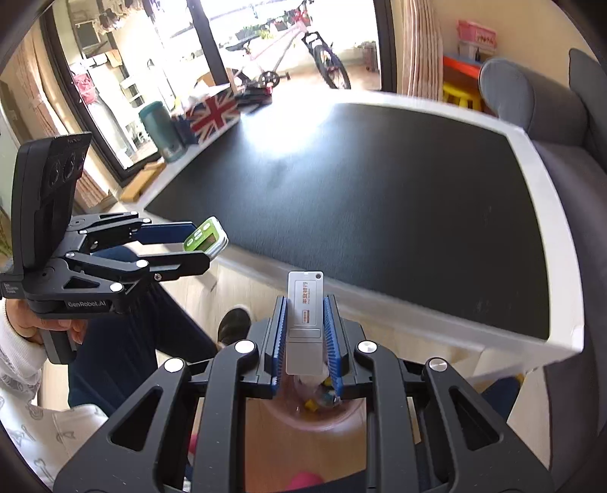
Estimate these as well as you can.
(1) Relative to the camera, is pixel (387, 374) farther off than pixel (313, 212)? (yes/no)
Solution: no
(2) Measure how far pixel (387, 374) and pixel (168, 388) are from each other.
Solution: 2.7 inches
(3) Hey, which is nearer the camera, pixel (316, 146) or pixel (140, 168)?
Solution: pixel (316, 146)
